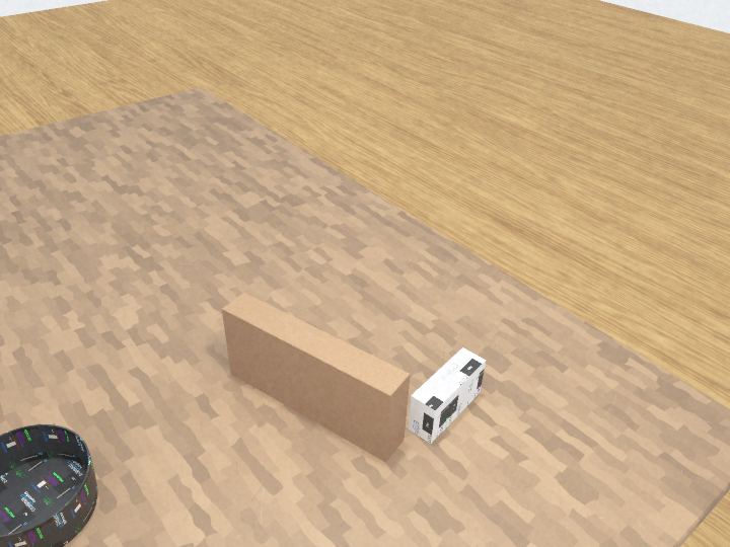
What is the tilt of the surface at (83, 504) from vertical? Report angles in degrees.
4°.
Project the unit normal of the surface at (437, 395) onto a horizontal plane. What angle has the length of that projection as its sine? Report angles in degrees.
0°.
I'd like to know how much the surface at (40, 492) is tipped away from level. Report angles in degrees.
0°.
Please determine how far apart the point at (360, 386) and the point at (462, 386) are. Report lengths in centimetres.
14.0 cm.
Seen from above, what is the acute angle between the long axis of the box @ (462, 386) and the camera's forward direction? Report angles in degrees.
39°.
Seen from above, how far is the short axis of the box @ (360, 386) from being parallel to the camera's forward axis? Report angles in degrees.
34°.
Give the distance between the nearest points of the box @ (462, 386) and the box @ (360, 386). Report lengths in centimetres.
1.6 cm.
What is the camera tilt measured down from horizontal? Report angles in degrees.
37°.
